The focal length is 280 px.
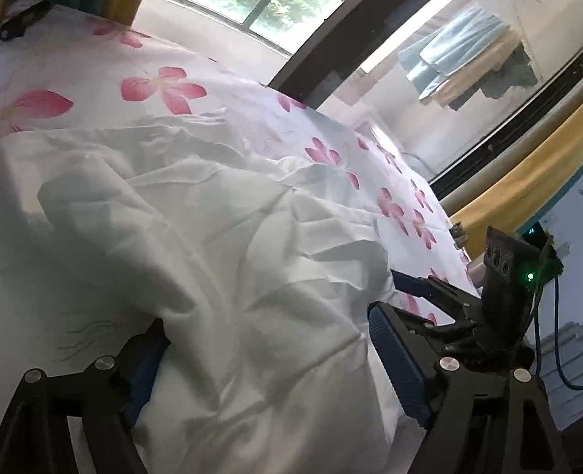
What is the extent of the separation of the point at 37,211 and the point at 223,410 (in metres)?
0.12

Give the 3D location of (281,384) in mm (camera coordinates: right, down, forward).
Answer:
(-3, 62, 107)

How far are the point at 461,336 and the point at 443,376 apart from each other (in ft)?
0.46

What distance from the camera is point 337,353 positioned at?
0.11 m

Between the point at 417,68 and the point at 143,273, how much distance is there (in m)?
1.78

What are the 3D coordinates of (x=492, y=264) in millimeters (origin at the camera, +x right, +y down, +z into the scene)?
(190, 27, 215)

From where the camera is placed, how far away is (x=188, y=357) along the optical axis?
0.09 metres

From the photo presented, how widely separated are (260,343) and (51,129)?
6.93 inches

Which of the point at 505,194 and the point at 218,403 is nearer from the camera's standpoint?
the point at 218,403

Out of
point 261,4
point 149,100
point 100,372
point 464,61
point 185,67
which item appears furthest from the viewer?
point 261,4

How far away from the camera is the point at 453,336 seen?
0.578ft

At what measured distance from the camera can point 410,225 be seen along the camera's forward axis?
46.8 cm

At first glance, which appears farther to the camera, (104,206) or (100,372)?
(104,206)

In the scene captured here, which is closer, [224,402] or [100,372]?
[100,372]

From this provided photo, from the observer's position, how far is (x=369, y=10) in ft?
1.14

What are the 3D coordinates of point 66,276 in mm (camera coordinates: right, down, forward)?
(-100, 19, 95)

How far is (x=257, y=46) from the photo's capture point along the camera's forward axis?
1510 mm

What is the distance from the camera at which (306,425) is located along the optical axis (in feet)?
0.32

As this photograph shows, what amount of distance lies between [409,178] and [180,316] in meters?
0.68

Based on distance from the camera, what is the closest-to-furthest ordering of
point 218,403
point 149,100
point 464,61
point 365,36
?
point 218,403 < point 149,100 < point 365,36 < point 464,61

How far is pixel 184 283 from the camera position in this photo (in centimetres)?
10.1

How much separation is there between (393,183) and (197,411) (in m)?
0.54

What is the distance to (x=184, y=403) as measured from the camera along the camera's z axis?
8.5cm
